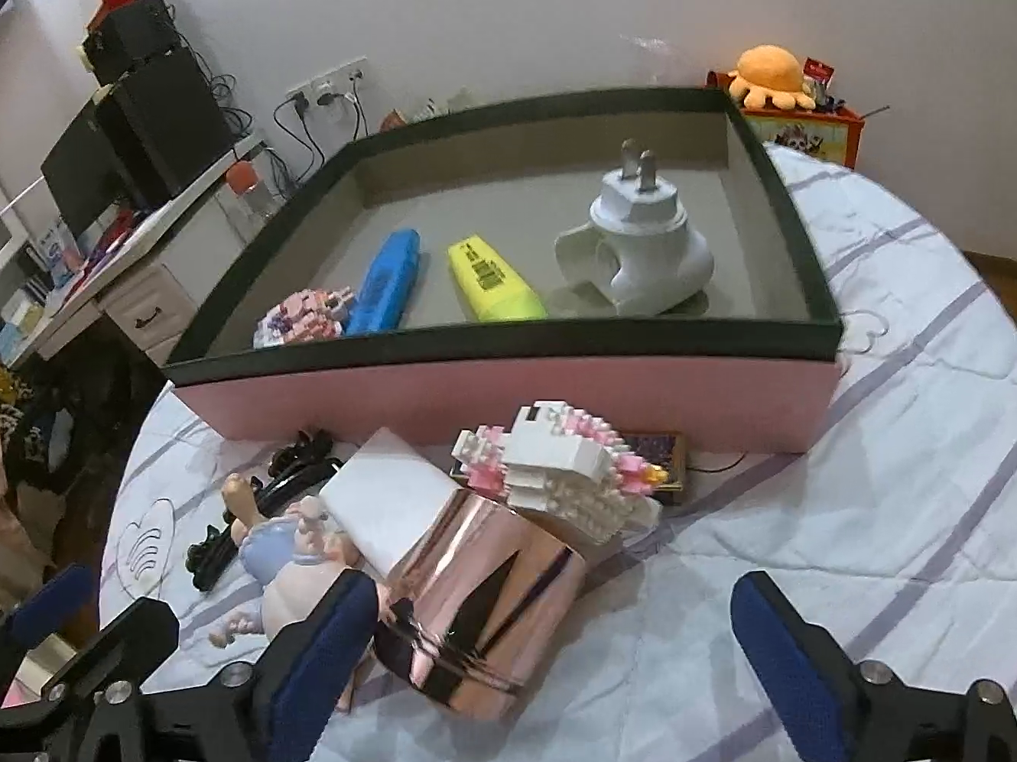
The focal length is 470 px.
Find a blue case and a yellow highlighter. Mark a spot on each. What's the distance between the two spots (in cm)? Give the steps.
Blue case: at (387, 283), depth ≈ 22.2 cm
Yellow highlighter: at (494, 280), depth ≈ 20.2 cm
Offset in the image plane ≈ 6.0 cm
Depth offset = 22.2 - 20.2 = 2.0 cm
Straight-line distance = √(offset in the image plane² + depth offset²) = √(6.0² + 2.0²) = 6.3 cm
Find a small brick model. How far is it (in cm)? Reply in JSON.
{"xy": [303, 315], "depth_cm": 21.2}
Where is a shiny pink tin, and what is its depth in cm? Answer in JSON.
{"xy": [477, 598], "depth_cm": 11.1}
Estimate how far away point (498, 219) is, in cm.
26.5
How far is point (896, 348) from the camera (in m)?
0.164
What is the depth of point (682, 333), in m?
0.119
